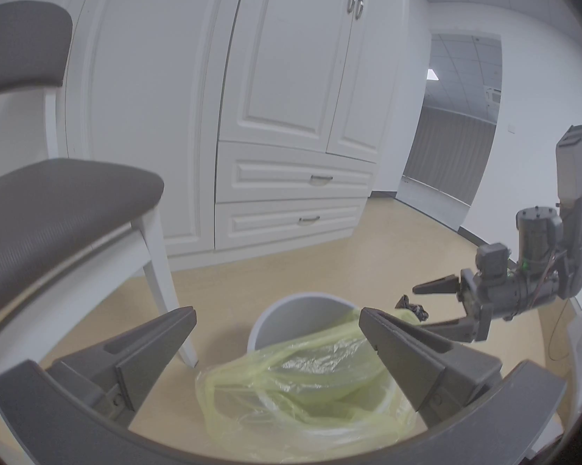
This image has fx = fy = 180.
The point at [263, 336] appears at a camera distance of 263 mm.
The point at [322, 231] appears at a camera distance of 897 mm.
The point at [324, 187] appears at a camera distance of 726 mm.
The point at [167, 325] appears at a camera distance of 65 mm.
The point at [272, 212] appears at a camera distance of 659 mm.
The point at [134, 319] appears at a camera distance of 375 mm.
